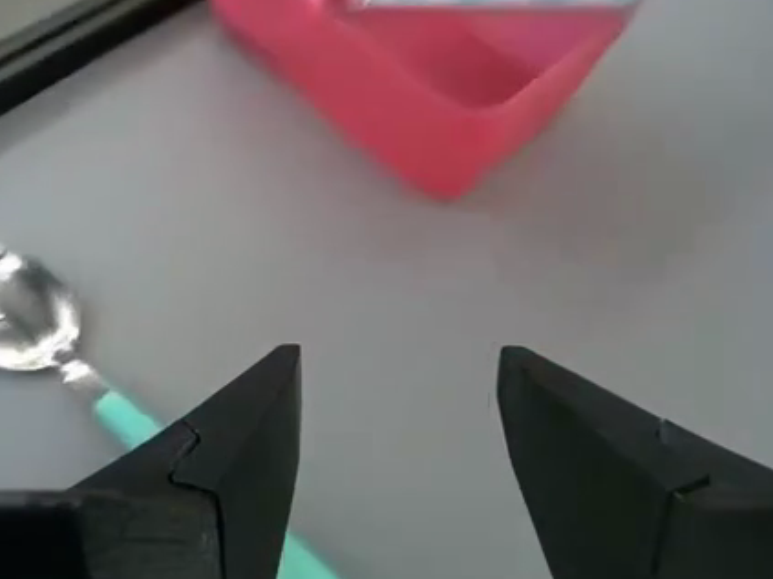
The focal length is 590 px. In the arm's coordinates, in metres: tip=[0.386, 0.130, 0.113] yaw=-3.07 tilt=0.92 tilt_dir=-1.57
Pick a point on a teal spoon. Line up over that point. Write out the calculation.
Teal spoon: pixel (53, 338)
Going straight down, the gripper lands at: (346, 496)
Error right in the picture: about -0.108 m
Error up in the picture: about 0.049 m
Picture right, in the arm's axes = (cos(yaw), sin(yaw)) = (cos(-3.07), sin(-3.07)) = (-0.997, -0.072)
Picture up, in the arm's axes = (-sin(yaw), cos(yaw)) = (0.072, -0.997)
Move = error right * picture right + error up * picture up = -0.108 * (-0.997, -0.072) + 0.049 * (0.072, -0.997) = (0.111, -0.041) m
New position = tip + move = (0.386, 0.130) + (0.111, -0.041) = (0.497, 0.089) m
Length of the move = sqrt(0.111^2 + (-0.041)^2) = 0.118 m
Already lined up (within 0.02 m)? 0.118 >= 0.02, so no
